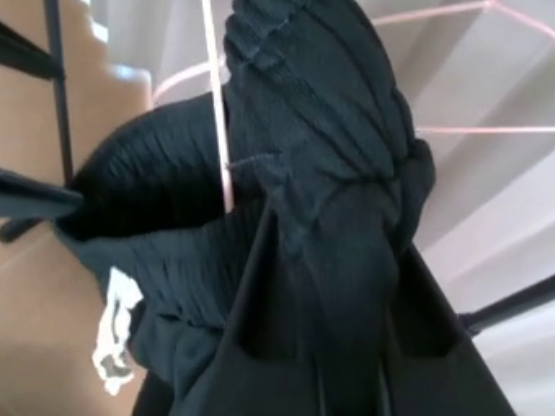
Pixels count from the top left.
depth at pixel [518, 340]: 1.20 m.
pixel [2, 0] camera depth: 1.61 m.
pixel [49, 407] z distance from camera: 1.17 m.
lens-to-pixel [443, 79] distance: 0.90 m.
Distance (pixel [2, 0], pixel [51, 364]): 1.12 m.
